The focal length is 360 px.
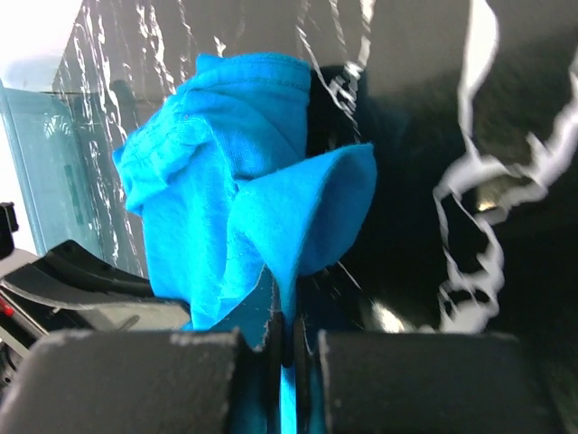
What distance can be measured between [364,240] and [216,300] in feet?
0.268

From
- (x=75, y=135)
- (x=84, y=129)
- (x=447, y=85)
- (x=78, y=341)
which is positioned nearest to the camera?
(x=78, y=341)

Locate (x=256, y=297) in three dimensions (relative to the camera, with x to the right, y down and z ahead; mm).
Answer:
(-10, 22, 101)

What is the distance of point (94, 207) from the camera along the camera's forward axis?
543mm

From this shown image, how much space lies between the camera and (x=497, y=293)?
98 millimetres

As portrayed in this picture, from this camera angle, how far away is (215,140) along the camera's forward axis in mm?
136

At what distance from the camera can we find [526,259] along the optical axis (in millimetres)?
90

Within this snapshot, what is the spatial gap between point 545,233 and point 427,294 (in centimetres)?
4.0

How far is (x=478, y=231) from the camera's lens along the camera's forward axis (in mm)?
98

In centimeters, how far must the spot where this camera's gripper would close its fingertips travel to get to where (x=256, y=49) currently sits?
9.7

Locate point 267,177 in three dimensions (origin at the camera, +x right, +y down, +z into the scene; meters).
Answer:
(-0.008, -0.014, 0.112)

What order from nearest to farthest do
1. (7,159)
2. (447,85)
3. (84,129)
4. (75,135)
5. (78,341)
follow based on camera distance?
(78,341)
(447,85)
(84,129)
(75,135)
(7,159)

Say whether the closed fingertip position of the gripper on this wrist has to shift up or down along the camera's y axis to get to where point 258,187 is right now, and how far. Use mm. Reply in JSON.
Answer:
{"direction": "up", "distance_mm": 30}

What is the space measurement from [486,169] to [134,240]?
37.9 centimetres

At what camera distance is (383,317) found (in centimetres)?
13.2

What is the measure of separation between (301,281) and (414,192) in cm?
4.6

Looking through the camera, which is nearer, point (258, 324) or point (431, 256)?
point (258, 324)

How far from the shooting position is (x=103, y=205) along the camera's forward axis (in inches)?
19.15

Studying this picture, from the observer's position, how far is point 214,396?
0.031 metres

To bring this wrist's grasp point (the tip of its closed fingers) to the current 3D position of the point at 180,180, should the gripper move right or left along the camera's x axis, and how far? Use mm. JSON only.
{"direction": "left", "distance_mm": 52}

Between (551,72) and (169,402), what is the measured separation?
0.097m

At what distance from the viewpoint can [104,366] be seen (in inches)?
1.27

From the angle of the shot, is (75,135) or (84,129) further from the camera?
(75,135)

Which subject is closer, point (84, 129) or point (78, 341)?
point (78, 341)

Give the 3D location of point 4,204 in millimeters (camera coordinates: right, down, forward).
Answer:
(-208, -12, 252)

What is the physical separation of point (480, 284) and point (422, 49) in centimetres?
6.9

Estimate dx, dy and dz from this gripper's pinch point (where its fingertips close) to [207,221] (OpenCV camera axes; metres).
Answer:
(-0.037, -0.019, 0.014)
